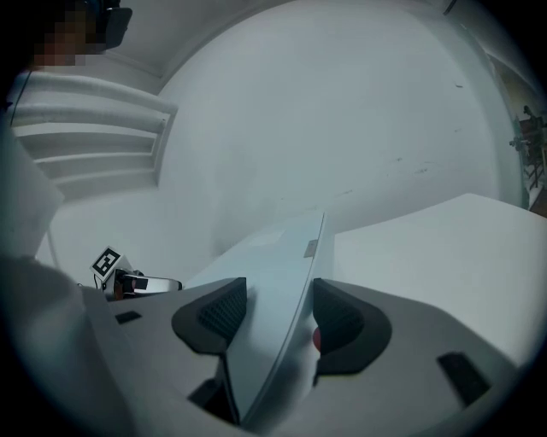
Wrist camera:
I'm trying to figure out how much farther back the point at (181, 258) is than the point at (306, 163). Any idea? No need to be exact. The distance from the camera to the point at (181, 258) exceeds that to the point at (306, 163) by 48 centimeters.
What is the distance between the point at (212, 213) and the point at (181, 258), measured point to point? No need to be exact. The real-world distance between the point at (212, 213) and the point at (181, 258) is approximately 66 centimeters.
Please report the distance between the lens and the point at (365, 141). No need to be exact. Looking through the camera, the point at (365, 141) is about 40 centimeters away.
